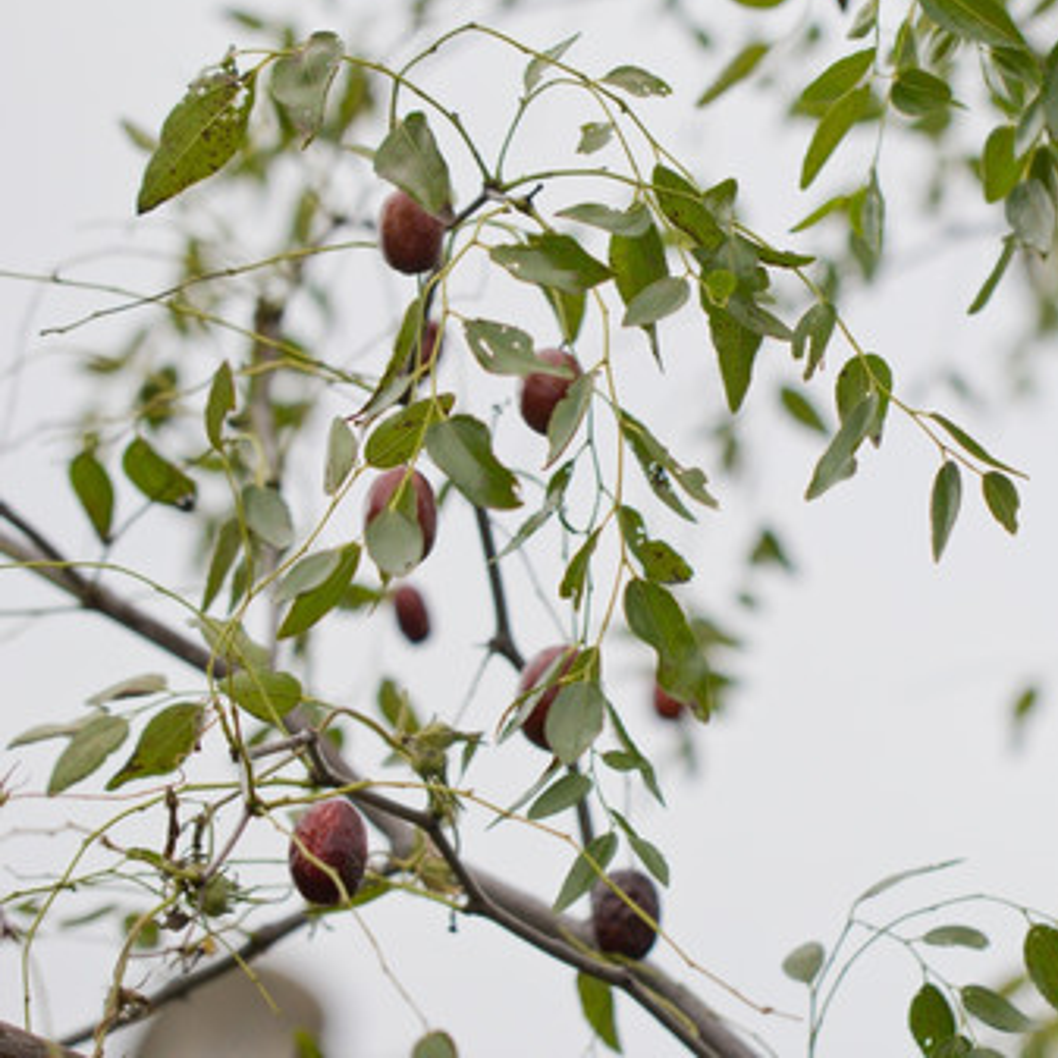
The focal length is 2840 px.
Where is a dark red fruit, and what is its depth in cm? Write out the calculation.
Pixel: (328, 852)
Opposite edges: (321, 902), (334, 802)
Size in pixels = √((334 − 321)² + (902 − 802)²) = 101 px
True size ≈ 2.5 cm
Distance from the camera = focal length × true size ÷ size in pixels = 2840 × 2.5 ÷ 101 = 70.3 cm
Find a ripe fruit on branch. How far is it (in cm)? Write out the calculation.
Pixel: (550, 689)
Opposite edges: (532, 742), (554, 648)
Size in pixels = √((554 − 532)² + (742 − 648)²) = 97 px
True size ≈ 2.6 cm
Distance from the camera = focal length × true size ÷ size in pixels = 2840 × 2.6 ÷ 97 = 76.1 cm
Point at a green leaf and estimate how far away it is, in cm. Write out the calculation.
Pixel: (199, 136)
Opposite edges: (139, 211), (246, 73)
Size in pixels = √((246 − 139)² + (211 − 73)²) = 175 px
True size ≈ 4.1 cm
Distance from the camera = focal length × true size ÷ size in pixels = 2840 × 4.1 ÷ 175 = 66.5 cm
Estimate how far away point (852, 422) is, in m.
0.70
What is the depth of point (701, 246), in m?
0.69
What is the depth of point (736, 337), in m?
0.69
